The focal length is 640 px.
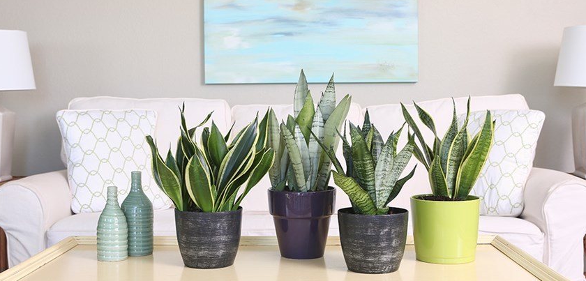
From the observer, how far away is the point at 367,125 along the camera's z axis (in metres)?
1.36

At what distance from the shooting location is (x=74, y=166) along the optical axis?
266 cm

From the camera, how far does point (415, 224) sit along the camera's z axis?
132 centimetres

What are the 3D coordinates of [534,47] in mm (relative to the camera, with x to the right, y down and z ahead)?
(1256, -487, 3355)

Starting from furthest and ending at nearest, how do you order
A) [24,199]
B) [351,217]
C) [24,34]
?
[24,34]
[24,199]
[351,217]

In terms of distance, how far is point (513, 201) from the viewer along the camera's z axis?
98.5 inches

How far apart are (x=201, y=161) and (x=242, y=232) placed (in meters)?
1.10

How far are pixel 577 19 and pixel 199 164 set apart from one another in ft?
9.10

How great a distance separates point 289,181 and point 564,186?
1.37 m

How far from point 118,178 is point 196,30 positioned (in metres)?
1.05

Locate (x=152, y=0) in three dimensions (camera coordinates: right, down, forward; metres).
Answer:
(-0.74, -0.74, 3.39)

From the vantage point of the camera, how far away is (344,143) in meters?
1.25

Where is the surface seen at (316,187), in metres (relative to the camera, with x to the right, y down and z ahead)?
(0.05, 0.10, 1.38)

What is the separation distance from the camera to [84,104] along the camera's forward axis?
295 cm

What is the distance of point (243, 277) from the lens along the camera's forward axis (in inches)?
49.1

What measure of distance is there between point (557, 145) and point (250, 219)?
1.81m

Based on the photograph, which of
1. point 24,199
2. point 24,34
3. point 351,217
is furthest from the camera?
point 24,34

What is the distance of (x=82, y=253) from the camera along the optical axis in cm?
149

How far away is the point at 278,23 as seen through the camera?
3336mm

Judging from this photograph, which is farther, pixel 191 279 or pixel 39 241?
pixel 39 241

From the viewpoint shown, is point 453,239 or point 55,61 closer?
point 453,239

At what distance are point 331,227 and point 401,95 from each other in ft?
4.19

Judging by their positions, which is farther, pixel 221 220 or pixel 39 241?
pixel 39 241
